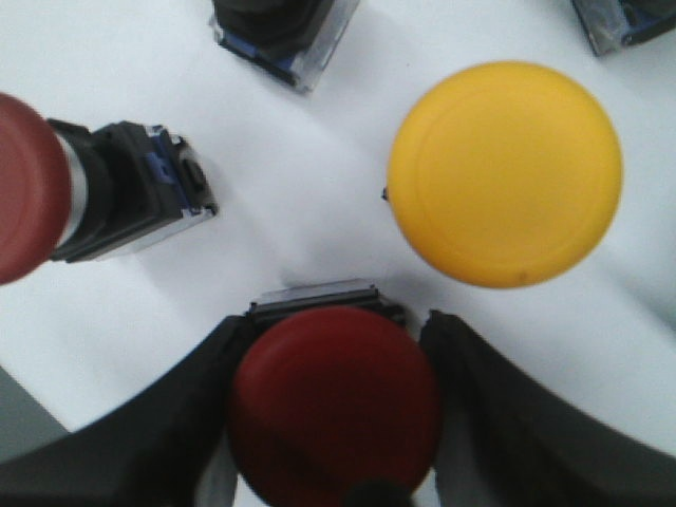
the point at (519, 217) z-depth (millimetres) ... 85
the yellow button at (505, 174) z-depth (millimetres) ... 85
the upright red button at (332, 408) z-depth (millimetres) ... 92
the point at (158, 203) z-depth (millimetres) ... 137
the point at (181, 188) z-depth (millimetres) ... 149
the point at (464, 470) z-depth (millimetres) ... 91
